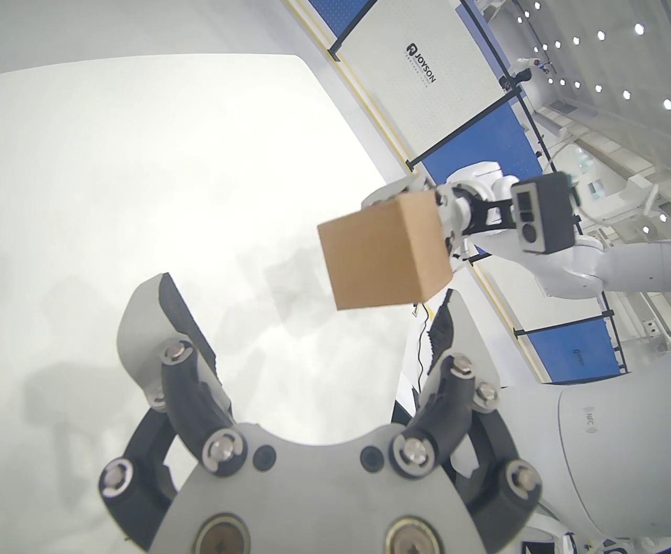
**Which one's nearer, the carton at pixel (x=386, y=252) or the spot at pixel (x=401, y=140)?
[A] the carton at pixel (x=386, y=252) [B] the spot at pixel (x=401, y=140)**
[A] the carton at pixel (x=386, y=252)

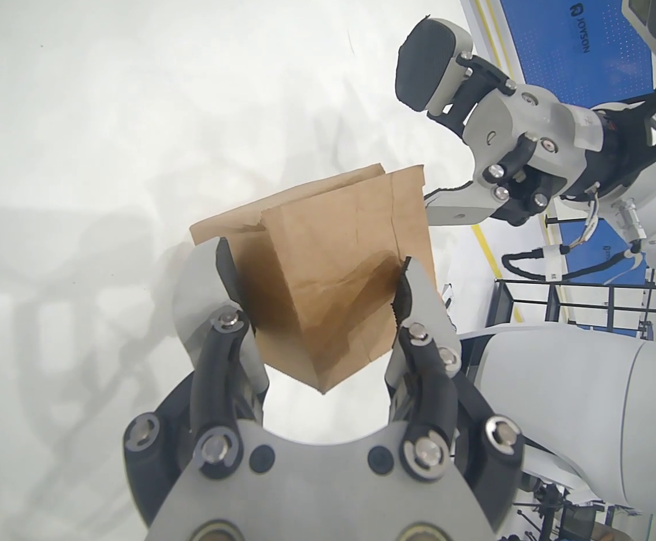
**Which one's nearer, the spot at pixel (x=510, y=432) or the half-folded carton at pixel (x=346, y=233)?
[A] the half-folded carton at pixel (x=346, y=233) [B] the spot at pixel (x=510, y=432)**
[B] the spot at pixel (x=510, y=432)

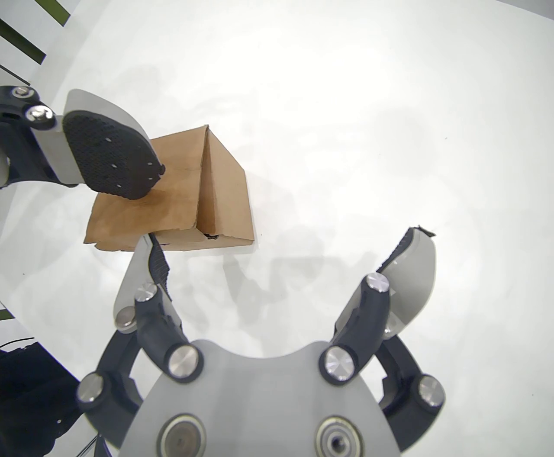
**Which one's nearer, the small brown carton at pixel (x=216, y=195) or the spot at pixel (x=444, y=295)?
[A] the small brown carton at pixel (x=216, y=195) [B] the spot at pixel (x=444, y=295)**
[A] the small brown carton at pixel (x=216, y=195)

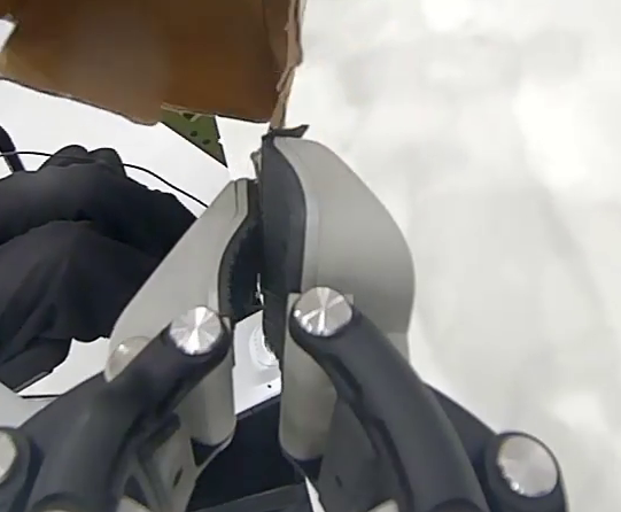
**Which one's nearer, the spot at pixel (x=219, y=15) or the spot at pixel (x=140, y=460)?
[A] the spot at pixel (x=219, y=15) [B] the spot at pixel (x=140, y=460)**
[B] the spot at pixel (x=140, y=460)

